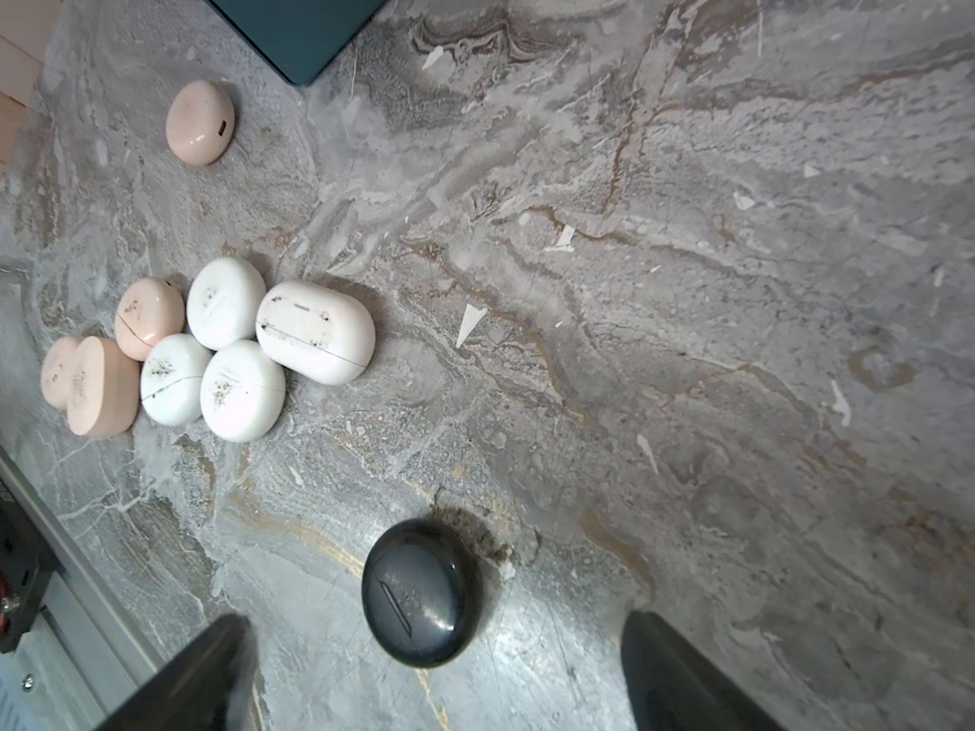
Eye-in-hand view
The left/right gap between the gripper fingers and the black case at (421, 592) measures 8 millimetres to the left.
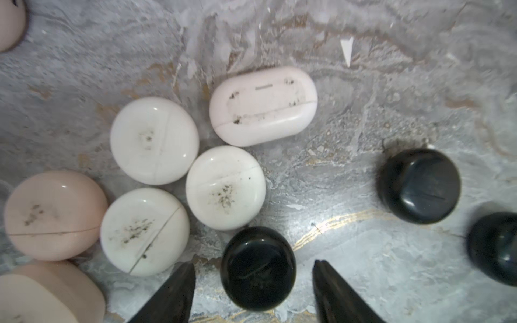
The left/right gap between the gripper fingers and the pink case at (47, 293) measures 111 millimetres to the left.
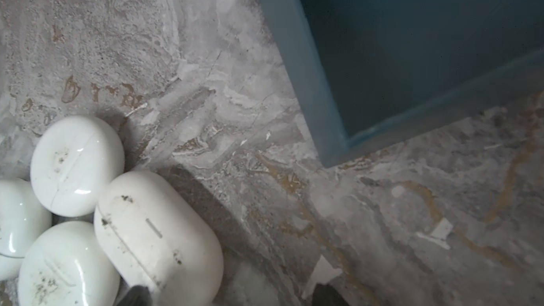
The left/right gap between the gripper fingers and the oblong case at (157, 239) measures 31 millimetres to the left.
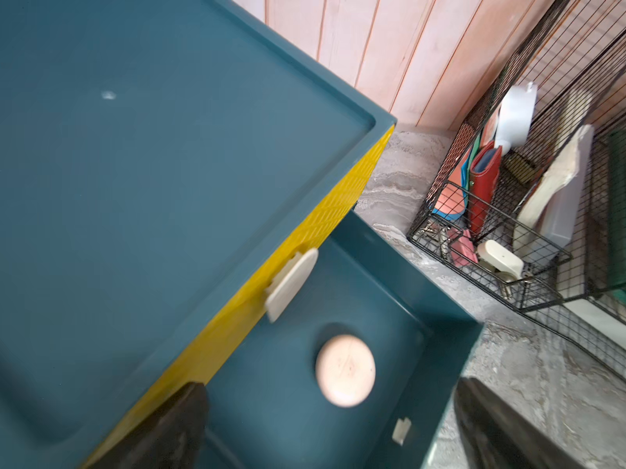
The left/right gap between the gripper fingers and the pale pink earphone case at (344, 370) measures 10 millimetres to the right.
